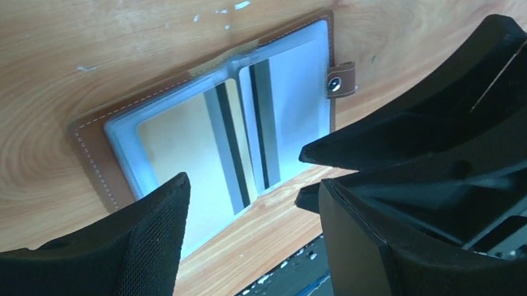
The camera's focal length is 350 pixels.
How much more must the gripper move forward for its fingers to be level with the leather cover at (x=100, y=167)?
0.009m
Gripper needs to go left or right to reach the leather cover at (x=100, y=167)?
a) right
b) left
b)
